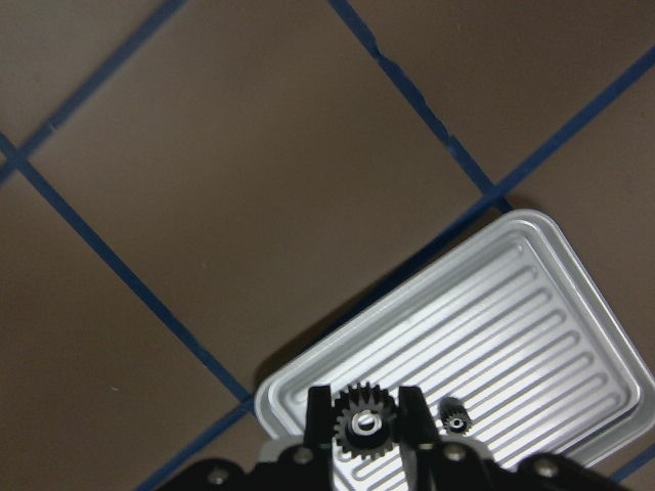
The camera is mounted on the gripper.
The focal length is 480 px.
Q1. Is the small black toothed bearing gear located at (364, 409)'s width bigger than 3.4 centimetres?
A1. Nope

